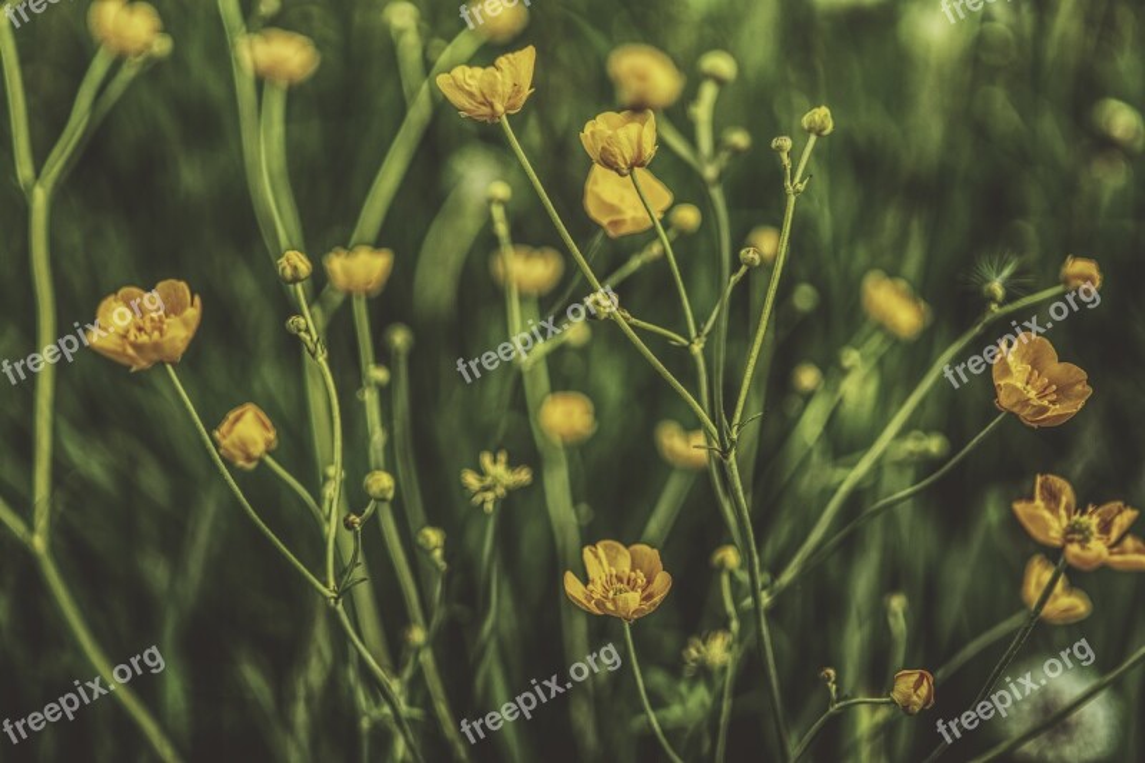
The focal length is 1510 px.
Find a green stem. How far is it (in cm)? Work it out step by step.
Position in the image: (239, 493)
Edge pixels: (165, 364), (328, 599)
Size in pixels = sqrt((328 - 165)^2 + (599 - 364)^2) = 286 px
Physical size: about 5.2 cm
Depth = focal length * physical size / size in pixels = 1510 * 5.2 / 286 = 27.5 cm
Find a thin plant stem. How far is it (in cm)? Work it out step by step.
Position in the image: (896, 427)
Edge pixels: (776, 584), (1054, 287)
Size in pixels = sqrt((1054 - 776)^2 + (584 - 287)^2) = 407 px
Physical size: about 8.7 cm
Depth = focal length * physical size / size in pixels = 1510 * 8.7 / 407 = 32.3 cm
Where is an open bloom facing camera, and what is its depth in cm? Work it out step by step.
Position in the image: (146, 325)
Edge pixels: (90, 342), (201, 307)
Size in pixels = sqrt((201 - 90)^2 + (342 - 307)^2) = 116 px
Physical size: about 2.2 cm
Depth = focal length * physical size / size in pixels = 1510 * 2.2 / 116 = 28.6 cm
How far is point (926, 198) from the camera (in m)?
0.45
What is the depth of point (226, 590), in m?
0.38
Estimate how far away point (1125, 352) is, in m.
0.42
